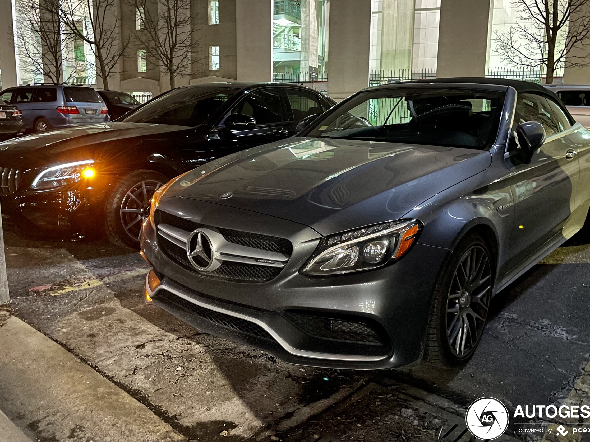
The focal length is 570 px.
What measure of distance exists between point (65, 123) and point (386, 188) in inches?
607

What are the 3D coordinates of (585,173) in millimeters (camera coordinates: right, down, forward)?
(2356, -388, 4670)

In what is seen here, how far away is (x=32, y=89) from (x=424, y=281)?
1660cm

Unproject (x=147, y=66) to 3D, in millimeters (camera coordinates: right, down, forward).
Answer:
(-8554, -8999, 33098)

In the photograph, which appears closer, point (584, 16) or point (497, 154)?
point (497, 154)

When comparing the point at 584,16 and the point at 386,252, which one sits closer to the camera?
the point at 386,252

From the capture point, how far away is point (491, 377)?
3052 mm

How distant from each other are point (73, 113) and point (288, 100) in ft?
38.3

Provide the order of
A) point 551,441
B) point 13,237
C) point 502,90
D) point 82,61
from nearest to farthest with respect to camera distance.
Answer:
point 551,441
point 502,90
point 13,237
point 82,61

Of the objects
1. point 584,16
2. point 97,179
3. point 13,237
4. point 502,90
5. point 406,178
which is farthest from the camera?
point 584,16

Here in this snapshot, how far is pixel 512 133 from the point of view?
12.1 ft

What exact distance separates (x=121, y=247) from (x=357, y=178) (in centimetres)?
309

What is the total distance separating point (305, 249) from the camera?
260cm

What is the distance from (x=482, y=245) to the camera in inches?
120

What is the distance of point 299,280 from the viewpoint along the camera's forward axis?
2.58 m

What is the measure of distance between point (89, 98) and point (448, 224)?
1605cm

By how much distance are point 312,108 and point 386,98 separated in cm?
241

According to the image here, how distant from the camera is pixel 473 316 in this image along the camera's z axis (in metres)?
3.14

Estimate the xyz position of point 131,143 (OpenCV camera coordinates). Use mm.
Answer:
(-1484, -706, 5184)

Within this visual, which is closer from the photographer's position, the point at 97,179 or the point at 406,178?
the point at 406,178

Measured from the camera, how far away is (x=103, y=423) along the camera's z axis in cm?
259

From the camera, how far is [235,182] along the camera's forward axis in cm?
324

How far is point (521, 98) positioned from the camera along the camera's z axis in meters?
4.12
